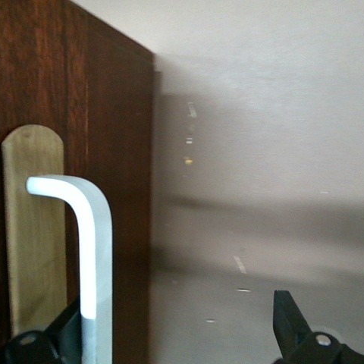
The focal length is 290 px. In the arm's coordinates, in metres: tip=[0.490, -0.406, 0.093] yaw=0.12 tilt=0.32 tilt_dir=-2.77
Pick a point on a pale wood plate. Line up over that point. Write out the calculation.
Pale wood plate: at (33, 227)
Spot straight below the gripper: (230, 237)
Error right in the picture: about -0.059 m
Error up in the picture: about 0.048 m
Picture right, in the arm's axes = (cos(yaw), sin(yaw)) = (cos(0.12), sin(0.12)) = (0.993, 0.120)
Picture up, in the arm's axes = (-sin(yaw), cos(yaw)) = (-0.120, 0.993)
Move = error right * picture right + error up * picture up = -0.059 * (0.993, 0.120) + 0.048 * (-0.120, 0.993) = (-0.064, 0.041) m
New position = tip + move = (0.490, -0.406) + (-0.064, 0.041) = (0.426, -0.365) m
Distance to move = sqrt((-0.064)^2 + 0.041^2) = 0.076 m
Lined up already (within 0.02 m)? 0.076 >= 0.02, so no
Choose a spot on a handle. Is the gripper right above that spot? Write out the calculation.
Handle: at (92, 258)
Spot straight below the gripper: (230, 237)
Error right in the picture: about -0.020 m
Error up in the picture: about 0.041 m, ignoring height (the point only appears below the landing spot because of the viewpoint)
Picture right, in the arm's axes = (cos(yaw), sin(yaw)) = (cos(0.12), sin(0.12)) = (0.993, 0.120)
Picture up, in the arm's axes = (-sin(yaw), cos(yaw)) = (-0.120, 0.993)
Move = error right * picture right + error up * picture up = -0.020 * (0.993, 0.120) + 0.041 * (-0.120, 0.993) = (-0.025, 0.038) m
New position = tip + move = (0.490, -0.406) + (-0.025, 0.038) = (0.465, -0.368) m
Distance to move = sqrt((-0.025)^2 + 0.038^2) = 0.045 m
Lined up (within 0.02 m)? 0.045 >= 0.02, so no
